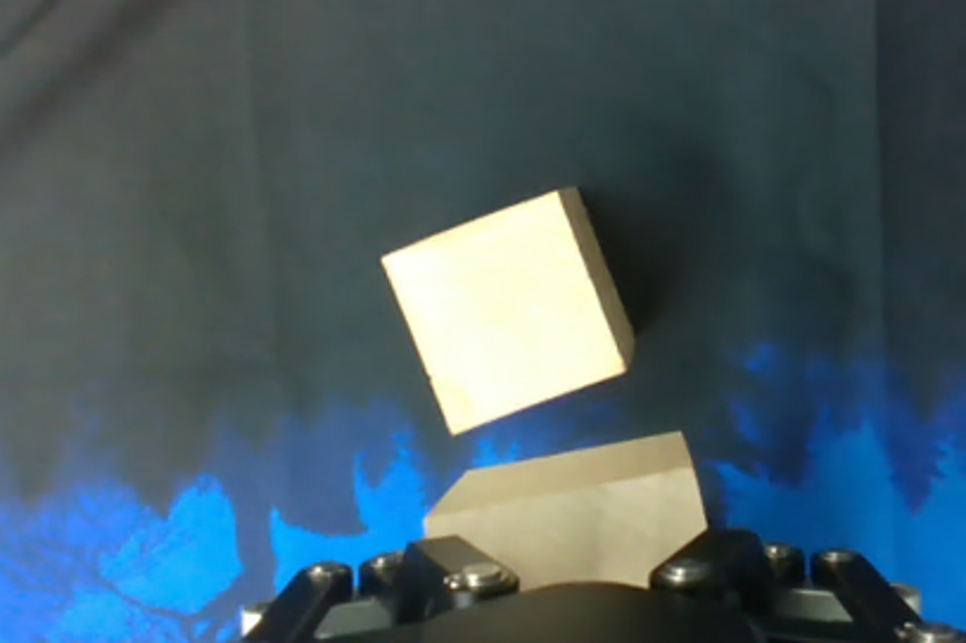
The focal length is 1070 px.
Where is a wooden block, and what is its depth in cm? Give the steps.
Position in the image: (504, 285)
Endpoints: (477, 219), (547, 400)
Apparent size = √((547 - 477)² + (400 - 219)²) = 194 px
Real size ≈ 5.9 cm
Depth = focal length × real size / apparent size = 1070 × 5.9 / 194 = 32.5 cm
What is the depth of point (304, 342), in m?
0.389
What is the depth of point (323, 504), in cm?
39.4
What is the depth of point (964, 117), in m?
0.364
